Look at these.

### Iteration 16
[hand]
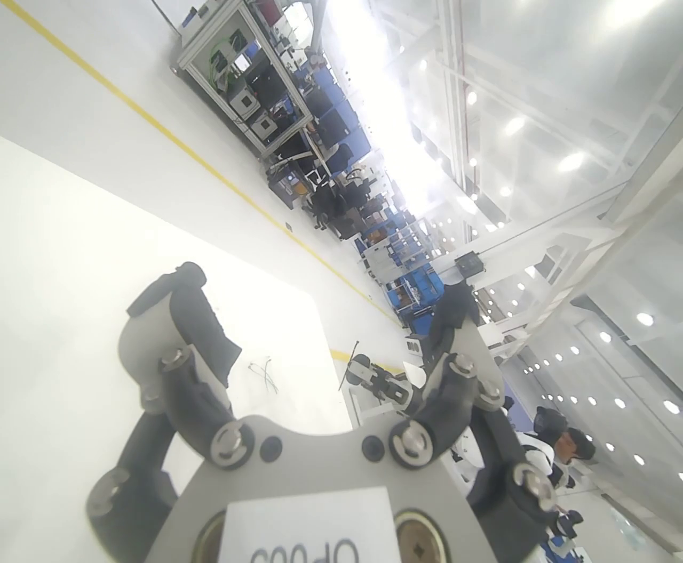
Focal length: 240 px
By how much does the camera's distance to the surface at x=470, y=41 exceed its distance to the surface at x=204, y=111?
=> 1.65 m

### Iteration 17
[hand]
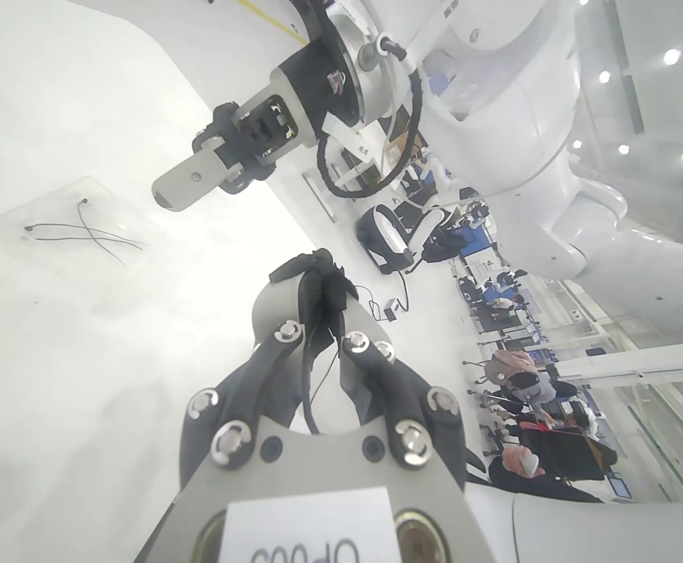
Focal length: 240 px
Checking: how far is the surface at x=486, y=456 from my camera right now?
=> 3.20 m
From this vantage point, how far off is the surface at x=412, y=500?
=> 0.05 m
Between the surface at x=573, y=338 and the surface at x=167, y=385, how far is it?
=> 7.06 m

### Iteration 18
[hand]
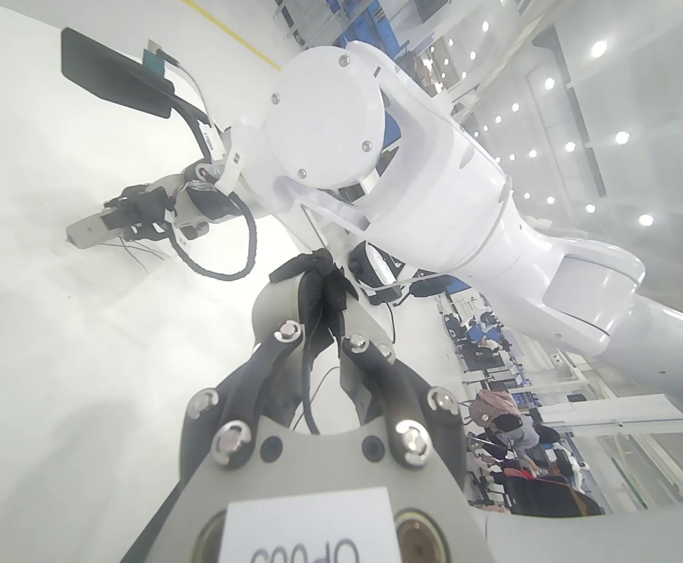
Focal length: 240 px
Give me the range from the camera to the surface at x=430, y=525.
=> 0.05 m
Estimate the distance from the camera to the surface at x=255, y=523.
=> 0.05 m
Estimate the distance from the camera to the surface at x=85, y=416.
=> 0.23 m
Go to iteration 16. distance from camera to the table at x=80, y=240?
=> 0.35 m

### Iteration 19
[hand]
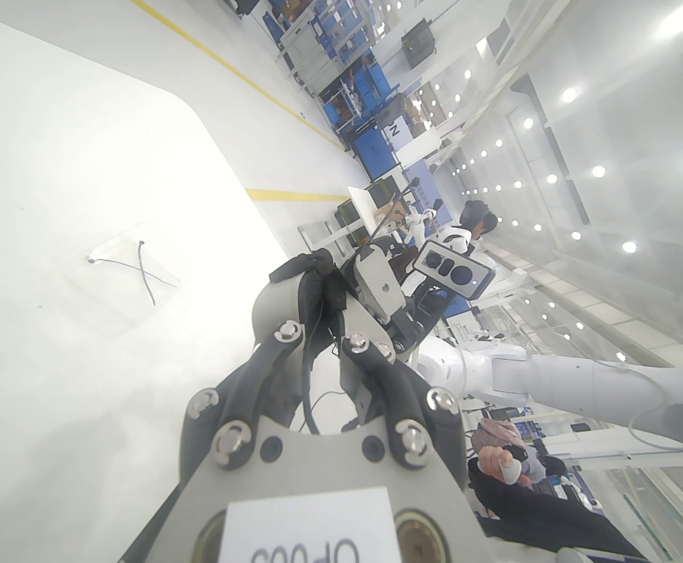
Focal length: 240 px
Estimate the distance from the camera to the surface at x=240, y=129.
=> 2.19 m
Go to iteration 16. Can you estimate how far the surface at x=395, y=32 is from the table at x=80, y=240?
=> 6.41 m
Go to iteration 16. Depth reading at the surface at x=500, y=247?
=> 5.96 m

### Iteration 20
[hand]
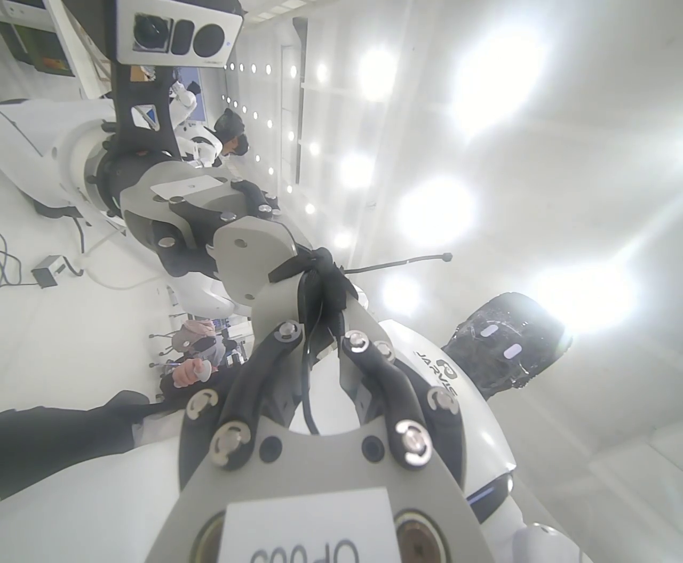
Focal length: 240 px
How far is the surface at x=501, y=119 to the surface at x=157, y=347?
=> 5.85 m
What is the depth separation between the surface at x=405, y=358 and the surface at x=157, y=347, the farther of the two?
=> 3.35 m
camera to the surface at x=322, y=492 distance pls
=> 0.05 m
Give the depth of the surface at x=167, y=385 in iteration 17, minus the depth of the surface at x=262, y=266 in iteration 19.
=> -0.26 m
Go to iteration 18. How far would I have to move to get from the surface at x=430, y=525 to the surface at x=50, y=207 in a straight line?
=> 0.42 m
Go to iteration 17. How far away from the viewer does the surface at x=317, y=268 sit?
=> 0.12 m
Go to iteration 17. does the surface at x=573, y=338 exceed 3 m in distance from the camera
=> Yes
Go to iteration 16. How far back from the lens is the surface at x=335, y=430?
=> 0.69 m
